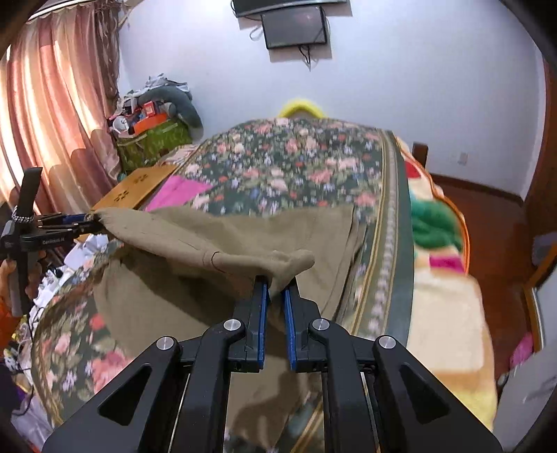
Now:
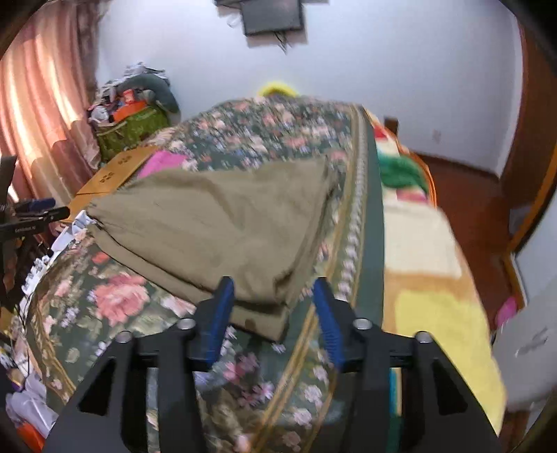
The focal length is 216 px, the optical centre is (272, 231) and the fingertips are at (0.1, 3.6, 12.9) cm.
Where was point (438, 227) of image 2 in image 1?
[469, 307]
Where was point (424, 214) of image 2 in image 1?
[457, 291]
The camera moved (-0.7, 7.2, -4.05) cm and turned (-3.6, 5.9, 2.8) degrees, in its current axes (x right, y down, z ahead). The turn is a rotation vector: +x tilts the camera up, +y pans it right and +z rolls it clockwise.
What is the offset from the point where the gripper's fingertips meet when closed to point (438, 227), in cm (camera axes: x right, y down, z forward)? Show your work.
Same point in image 1: (469, 307)
Lens distortion: too large to triangulate
Estimated depth ≈ 22.4 cm
Right of the camera ≈ 22.1 cm
Down from the camera ≈ -0.5 cm
From the fingertips = (right, down, depth) - fingertips = (22.1, -0.5, 22.4) - (0.1, 3.6, 12.9) = (22.0, -4.1, 9.5) cm
If I closed now, would that point be between the fingertips? no
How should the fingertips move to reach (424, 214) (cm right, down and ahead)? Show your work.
Same point in image 1: (457, 291)
Lens distortion: too large to triangulate
Estimated depth ≈ 24.0 cm
Right of the camera ≈ 20.7 cm
Down from the camera ≈ -2.3 cm
From the fingertips = (right, down, depth) - fingertips = (20.7, -2.3, 24.0) - (0.1, 3.6, 12.9) = (20.6, -5.9, 11.1) cm
If I closed now, would that point be between the fingertips? no
